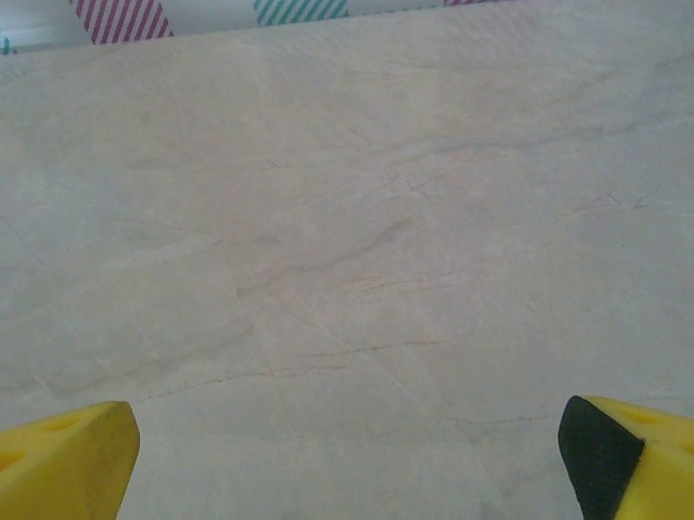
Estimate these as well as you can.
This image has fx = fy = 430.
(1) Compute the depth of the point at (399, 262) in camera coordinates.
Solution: approx. 20.7 centimeters
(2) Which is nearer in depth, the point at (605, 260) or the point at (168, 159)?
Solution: the point at (605, 260)
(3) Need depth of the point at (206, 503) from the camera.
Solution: approx. 15.3 centimeters
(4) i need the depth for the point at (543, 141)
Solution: approx. 24.6 centimeters
